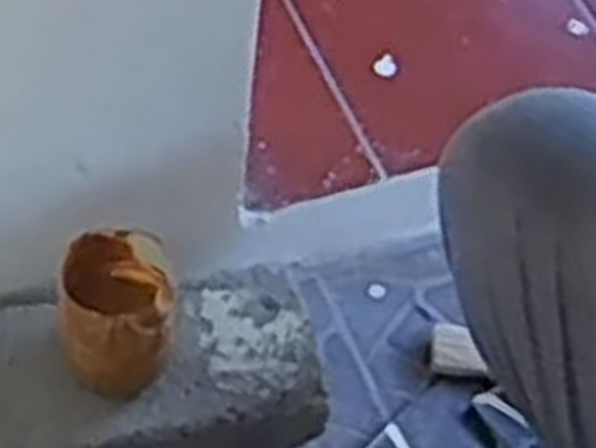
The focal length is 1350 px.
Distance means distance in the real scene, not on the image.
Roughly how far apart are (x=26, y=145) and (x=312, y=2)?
0.323 metres

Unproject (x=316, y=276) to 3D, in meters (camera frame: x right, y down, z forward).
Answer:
(0.012, 0.035, 0.901)

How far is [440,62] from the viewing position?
37.05 inches

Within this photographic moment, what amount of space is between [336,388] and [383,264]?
0.100 meters

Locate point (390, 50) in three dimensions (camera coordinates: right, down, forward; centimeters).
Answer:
(6.2, -11.8, 94.2)

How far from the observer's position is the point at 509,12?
3.185 feet

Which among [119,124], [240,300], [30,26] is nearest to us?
[30,26]

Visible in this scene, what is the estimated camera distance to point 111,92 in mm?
708

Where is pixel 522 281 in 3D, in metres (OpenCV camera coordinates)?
(0.108, 0.028, 0.662)

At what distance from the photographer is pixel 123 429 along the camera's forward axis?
74.4 cm

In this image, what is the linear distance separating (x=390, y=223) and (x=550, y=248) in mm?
281

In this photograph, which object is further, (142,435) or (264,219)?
(264,219)

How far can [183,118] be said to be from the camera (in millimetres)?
739

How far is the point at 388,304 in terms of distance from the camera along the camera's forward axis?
88.8 centimetres

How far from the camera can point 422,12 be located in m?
0.960

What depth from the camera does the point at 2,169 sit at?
27.97 inches

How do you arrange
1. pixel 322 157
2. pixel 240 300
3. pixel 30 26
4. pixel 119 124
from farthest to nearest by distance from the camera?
pixel 322 157, pixel 240 300, pixel 119 124, pixel 30 26

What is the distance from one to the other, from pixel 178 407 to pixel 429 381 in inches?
6.98

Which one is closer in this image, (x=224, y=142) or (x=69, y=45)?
(x=69, y=45)

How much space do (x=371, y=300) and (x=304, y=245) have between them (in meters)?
0.058

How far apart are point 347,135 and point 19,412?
0.965ft

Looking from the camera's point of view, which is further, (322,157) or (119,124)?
(322,157)

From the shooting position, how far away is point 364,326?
0.878m
